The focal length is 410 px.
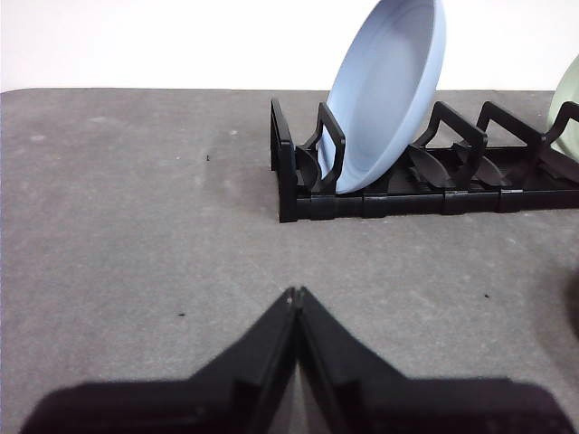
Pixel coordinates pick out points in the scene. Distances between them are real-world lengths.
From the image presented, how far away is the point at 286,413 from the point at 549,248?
0.34m

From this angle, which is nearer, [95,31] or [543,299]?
[543,299]

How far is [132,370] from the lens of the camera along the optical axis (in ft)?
0.81

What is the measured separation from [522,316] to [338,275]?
0.13 meters

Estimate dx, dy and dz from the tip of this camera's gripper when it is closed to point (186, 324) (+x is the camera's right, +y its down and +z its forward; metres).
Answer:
(-0.075, 0.042, 0.154)

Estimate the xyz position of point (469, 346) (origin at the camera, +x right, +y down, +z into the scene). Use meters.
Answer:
(0.113, 0.085, 0.270)

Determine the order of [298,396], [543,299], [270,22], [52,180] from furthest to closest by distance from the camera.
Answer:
[270,22], [52,180], [543,299], [298,396]

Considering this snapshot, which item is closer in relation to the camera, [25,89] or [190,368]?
[190,368]

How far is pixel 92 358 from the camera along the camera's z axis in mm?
253

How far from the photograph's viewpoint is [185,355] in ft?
0.84

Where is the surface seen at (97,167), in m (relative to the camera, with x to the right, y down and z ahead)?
(-0.223, -0.056, 0.463)

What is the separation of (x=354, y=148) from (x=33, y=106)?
0.51 m

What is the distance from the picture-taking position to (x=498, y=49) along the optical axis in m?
0.74

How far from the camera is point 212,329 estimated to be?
27.4 cm

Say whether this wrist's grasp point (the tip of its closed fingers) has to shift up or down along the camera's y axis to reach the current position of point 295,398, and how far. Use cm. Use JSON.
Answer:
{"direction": "down", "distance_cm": 7.5}

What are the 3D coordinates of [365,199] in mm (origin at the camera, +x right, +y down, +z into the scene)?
(65, -17, 386)

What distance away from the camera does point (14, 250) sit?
33.5 centimetres

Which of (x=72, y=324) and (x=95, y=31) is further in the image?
(x=95, y=31)

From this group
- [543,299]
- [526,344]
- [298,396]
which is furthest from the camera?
[543,299]

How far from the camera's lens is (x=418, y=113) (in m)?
0.30

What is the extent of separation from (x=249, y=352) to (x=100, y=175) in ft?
1.37

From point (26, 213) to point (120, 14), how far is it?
420 millimetres

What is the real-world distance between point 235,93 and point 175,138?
0.21m

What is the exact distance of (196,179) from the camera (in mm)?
448

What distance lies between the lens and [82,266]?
12.66 inches

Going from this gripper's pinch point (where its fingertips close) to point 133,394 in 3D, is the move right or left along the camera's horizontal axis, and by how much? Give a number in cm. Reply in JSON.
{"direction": "left", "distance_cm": 2.3}

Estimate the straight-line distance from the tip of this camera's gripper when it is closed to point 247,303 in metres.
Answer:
0.18
